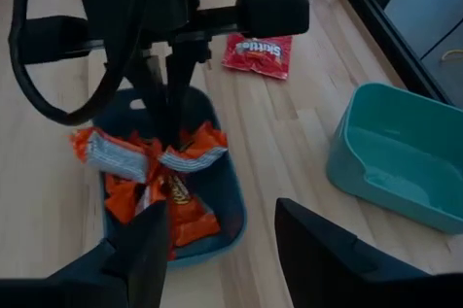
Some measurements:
(1) fingertips to the red packet @ [261, 53], full move in tool frame pls
In m, please. Digits only. Use signs: + is right and down and forward.
Solution: (+0.082, -0.040, +0.310)
(2) Am I, at my fingertips, closer than 0.2 meters to the bin @ [226, 191]? (Y/N)
Solution: Y
